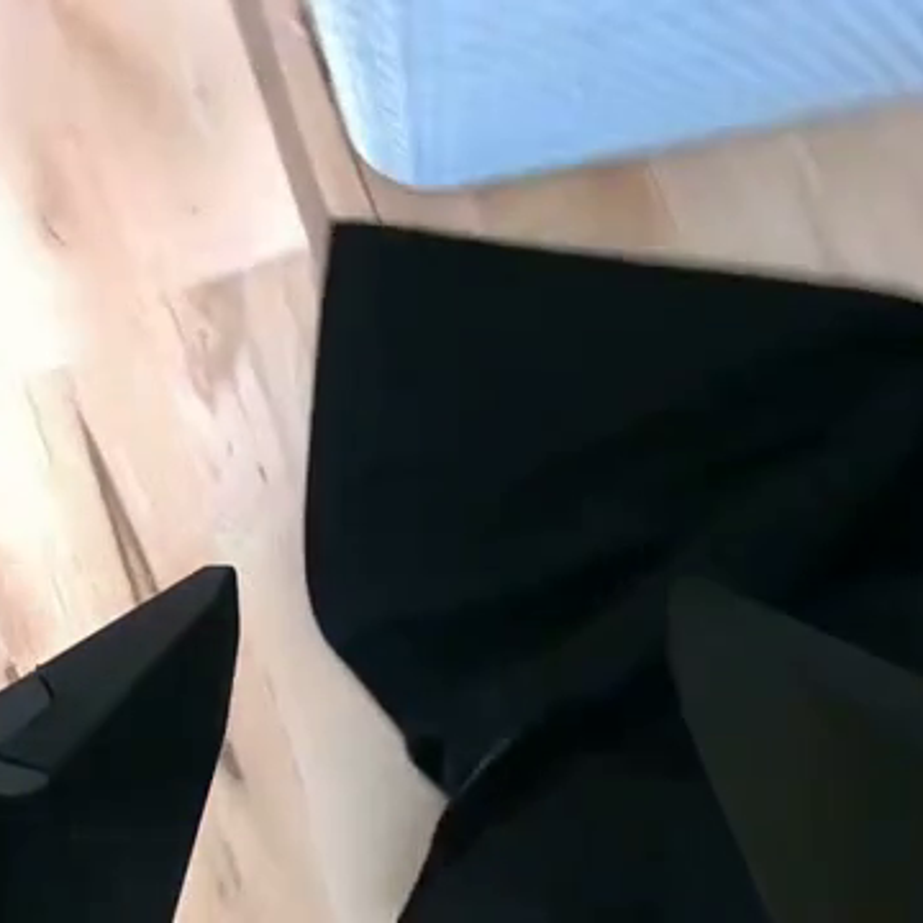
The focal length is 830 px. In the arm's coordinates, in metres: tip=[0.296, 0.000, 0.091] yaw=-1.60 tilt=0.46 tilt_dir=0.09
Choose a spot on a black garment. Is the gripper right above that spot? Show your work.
Black garment: at (608, 426)
Spot straight below the gripper: (444, 582)
Offset right in the image ≈ 0.040 m
Offset up in the image ≈ 0.037 m
Image right, in the arm's axes = (cos(yaw), sin(yaw)) = (cos(-1.60), sin(-1.60)) = (-0.029, -1.000)
Image up, in the arm's axes = (-sin(yaw), cos(yaw)) = (1.000, -0.029)
Move = offset right × image right + offset up × image up = 0.040 × (-0.029, -1.000) + 0.037 × (1.000, -0.029) = (0.036, -0.041) m
New position = tip + move = (0.296, 0.000) + (0.036, -0.041) = (0.332, -0.041) m
Length of the move = √(0.036² + (-0.041)²) = 0.055 m
Lined up (within 0.02 m)? 0.055 ≥ 0.02, so no
